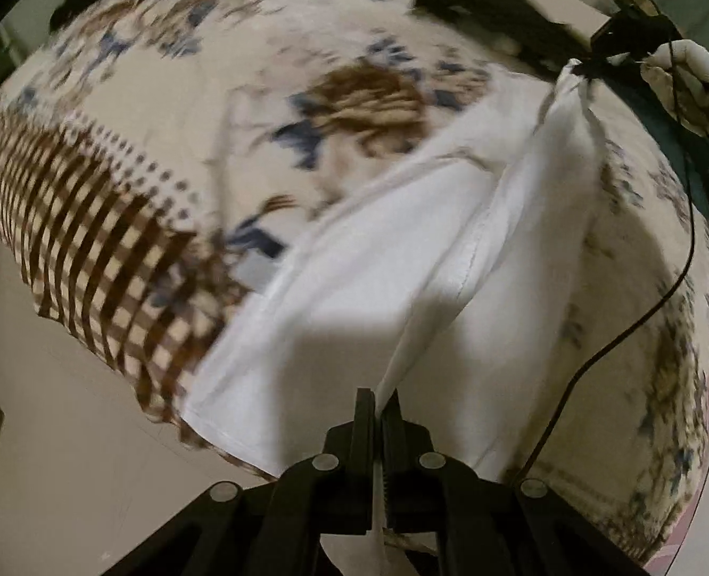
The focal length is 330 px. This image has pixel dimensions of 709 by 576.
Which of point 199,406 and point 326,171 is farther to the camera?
point 326,171

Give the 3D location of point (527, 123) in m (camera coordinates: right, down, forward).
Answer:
(0.224, -0.223, 0.349)

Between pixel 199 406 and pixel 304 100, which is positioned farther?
pixel 304 100

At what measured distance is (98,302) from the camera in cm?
22.3

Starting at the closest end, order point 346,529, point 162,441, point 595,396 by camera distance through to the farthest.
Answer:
point 346,529
point 595,396
point 162,441

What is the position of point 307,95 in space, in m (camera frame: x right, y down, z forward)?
(-0.051, -0.205, 0.300)

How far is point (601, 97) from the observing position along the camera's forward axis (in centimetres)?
46.3

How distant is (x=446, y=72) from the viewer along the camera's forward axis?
354mm

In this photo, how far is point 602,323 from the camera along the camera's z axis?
303mm

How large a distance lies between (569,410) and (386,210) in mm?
269

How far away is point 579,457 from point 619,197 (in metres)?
0.396

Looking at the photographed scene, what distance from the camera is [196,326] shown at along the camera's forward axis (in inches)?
9.12

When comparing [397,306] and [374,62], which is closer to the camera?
[397,306]

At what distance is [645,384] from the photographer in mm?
301

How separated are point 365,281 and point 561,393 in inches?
8.99

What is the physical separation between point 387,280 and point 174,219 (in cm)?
18.8

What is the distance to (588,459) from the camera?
25.5 cm

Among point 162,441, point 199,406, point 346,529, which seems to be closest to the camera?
point 346,529

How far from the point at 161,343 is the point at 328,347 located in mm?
137

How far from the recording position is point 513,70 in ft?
1.308

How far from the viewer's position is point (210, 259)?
245 mm

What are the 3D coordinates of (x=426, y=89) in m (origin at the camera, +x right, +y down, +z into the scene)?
(0.082, -0.242, 0.336)

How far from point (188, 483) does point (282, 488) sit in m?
0.799
